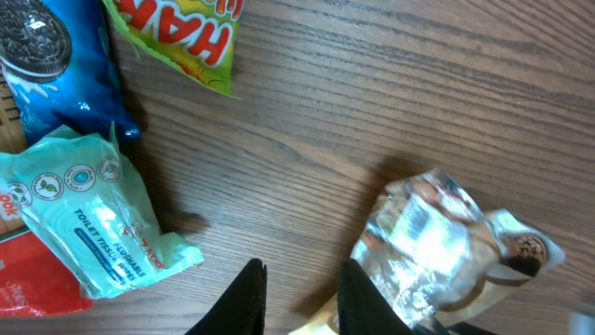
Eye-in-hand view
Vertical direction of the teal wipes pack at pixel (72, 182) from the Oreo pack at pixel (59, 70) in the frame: down
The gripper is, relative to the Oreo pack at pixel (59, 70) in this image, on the right.
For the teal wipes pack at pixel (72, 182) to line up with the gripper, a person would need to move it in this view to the right.
